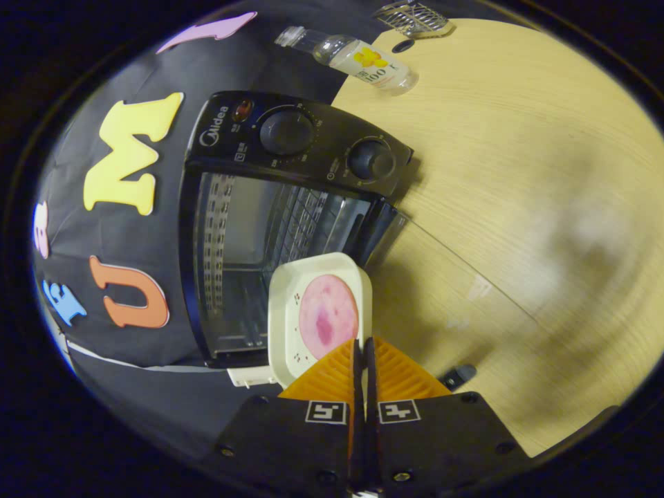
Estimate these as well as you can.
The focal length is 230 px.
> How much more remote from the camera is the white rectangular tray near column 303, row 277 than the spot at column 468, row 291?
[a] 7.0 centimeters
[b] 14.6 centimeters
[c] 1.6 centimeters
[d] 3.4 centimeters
a
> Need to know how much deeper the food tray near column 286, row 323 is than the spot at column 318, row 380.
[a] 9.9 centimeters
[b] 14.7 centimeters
b
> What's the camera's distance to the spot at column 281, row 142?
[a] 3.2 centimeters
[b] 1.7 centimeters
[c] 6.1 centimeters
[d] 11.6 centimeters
d
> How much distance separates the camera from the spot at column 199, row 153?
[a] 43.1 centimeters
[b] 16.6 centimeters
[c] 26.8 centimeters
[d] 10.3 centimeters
d
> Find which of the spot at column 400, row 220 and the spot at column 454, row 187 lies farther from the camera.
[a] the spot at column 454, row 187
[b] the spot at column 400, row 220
b
